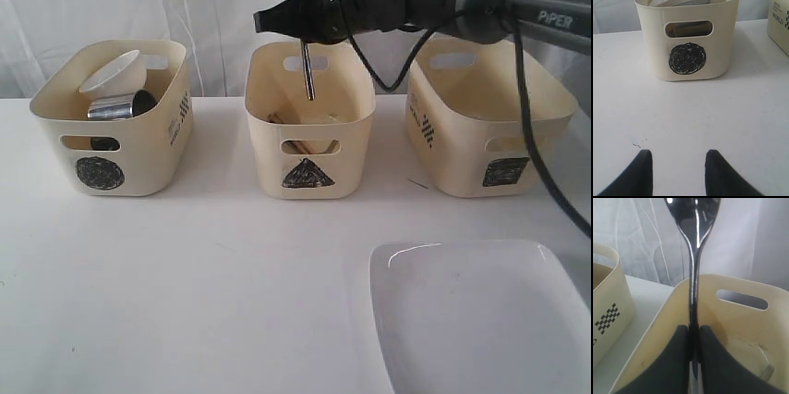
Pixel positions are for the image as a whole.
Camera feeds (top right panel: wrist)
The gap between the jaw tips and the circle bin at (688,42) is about 0.269 m.
